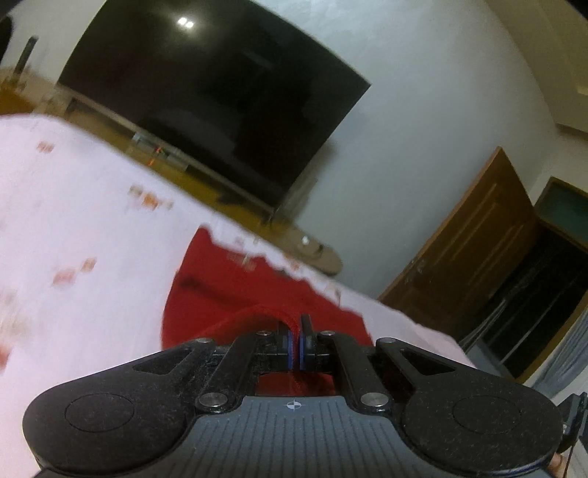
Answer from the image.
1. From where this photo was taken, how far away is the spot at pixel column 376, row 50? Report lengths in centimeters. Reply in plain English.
The depth of the spot at pixel column 376, row 50 is 108.3 centimeters.
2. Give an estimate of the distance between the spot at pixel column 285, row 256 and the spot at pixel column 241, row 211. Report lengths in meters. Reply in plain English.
The direct distance between the spot at pixel column 285, row 256 and the spot at pixel column 241, row 211 works out to 0.464 meters.
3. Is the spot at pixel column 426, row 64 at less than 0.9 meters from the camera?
No.
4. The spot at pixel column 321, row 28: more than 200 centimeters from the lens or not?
No.
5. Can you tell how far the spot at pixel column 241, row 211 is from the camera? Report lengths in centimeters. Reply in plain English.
Measured from the camera, the spot at pixel column 241, row 211 is 108.8 centimeters away.
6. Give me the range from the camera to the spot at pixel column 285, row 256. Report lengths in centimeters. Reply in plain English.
Looking through the camera, the spot at pixel column 285, row 256 is about 70.5 centimeters away.
